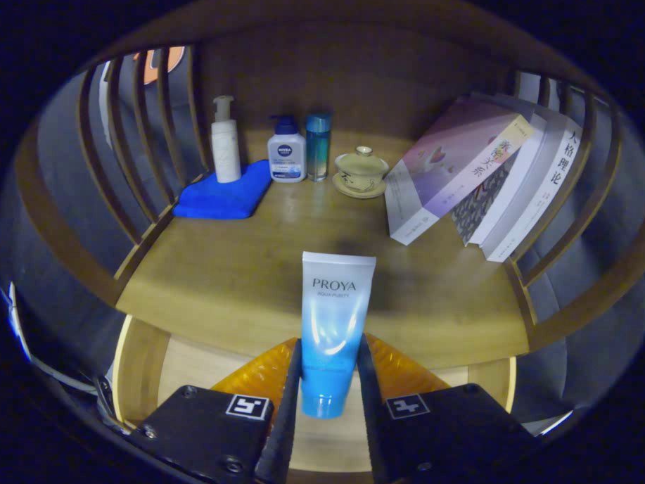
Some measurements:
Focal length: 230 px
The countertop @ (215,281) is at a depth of 10 inches.
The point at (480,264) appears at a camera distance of 11 inches.
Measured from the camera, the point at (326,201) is 14 inches away.
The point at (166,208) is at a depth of 12 inches.
